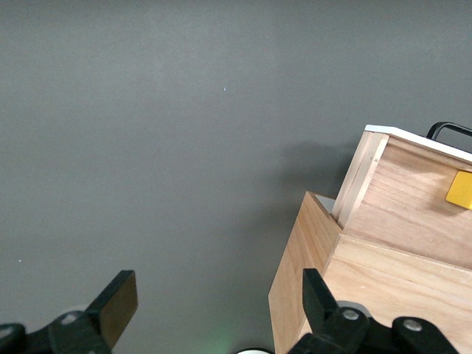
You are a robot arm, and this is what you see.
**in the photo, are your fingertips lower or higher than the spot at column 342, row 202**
lower

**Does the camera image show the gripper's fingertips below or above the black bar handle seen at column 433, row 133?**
below

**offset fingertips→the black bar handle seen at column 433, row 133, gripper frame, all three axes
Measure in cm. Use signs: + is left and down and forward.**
-28, -11, 23

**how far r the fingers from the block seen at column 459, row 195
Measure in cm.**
43

